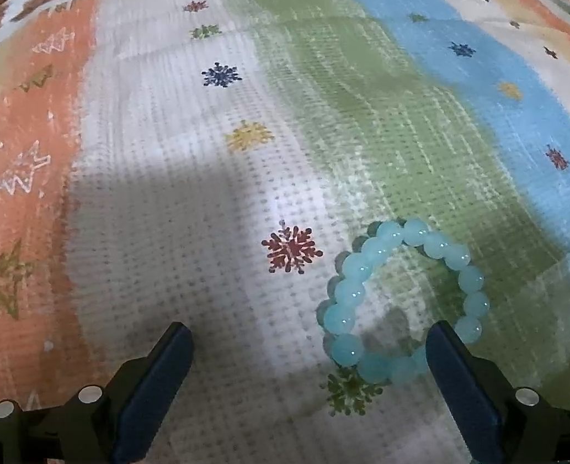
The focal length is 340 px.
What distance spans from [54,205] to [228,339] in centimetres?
10.7

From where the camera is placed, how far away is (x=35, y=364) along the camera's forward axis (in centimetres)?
10.3

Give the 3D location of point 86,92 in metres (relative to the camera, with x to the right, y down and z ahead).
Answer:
(-0.125, -0.087, 0.173)

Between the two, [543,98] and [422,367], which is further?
[543,98]

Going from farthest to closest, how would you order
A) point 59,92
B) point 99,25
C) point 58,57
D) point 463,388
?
1. point 99,25
2. point 58,57
3. point 59,92
4. point 463,388

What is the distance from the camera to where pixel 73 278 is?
121 millimetres

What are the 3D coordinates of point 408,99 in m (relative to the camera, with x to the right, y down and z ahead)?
(0.072, -0.079, 0.179)

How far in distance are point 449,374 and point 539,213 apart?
12.1cm

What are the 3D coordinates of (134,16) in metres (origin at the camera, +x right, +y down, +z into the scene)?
(-0.128, -0.178, 0.220)

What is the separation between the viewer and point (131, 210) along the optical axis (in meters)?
0.137

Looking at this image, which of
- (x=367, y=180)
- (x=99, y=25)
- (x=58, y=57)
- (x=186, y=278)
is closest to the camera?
(x=186, y=278)

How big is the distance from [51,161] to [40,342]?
9.5 cm

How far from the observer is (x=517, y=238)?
14.0cm

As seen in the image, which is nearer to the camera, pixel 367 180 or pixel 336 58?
pixel 367 180

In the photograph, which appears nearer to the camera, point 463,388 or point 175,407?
point 463,388

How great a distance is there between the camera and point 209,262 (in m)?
0.129

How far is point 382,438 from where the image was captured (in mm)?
100

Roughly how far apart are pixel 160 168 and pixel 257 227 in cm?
5.5

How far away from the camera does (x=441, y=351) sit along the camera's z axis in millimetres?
96

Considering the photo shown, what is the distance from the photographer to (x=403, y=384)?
11.0cm

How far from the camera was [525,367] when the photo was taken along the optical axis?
4.34 inches

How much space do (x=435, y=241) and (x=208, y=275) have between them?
0.096 meters

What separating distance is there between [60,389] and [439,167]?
0.199 m
